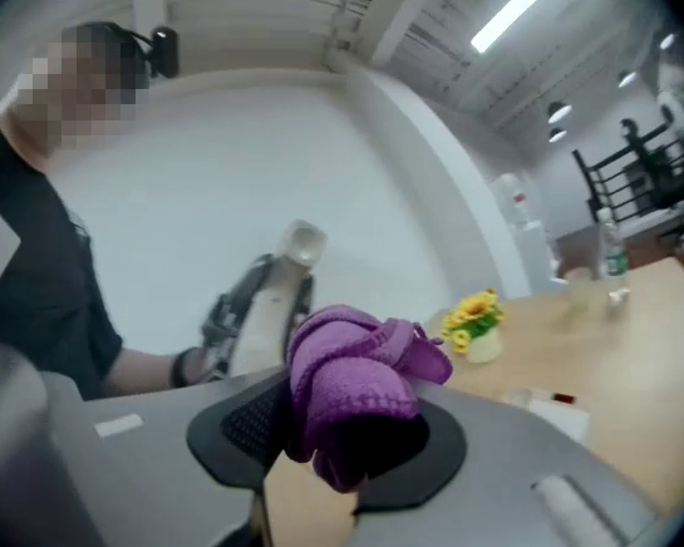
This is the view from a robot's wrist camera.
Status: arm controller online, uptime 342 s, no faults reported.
(1) depth of the surface at (467, 341)
Answer in centimetres.
Solution: around 42.5 centimetres
(2) Which has the larger depth value, the surface at (173, 163) or the point at pixel (279, 290)?
Solution: the surface at (173, 163)
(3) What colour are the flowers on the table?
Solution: yellow
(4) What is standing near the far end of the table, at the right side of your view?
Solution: a plastic bottle
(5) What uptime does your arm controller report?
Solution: 342 s
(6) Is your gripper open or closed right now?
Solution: Your gripper is closed on a purple cloth.
(7) Does the surface at (210, 211) fall at a range of less than 30 centimetres from the camera?
Solution: nope
(8) From the camera, how far is the surface at (408, 196) in centimetres?
Solution: around 113.1 centimetres
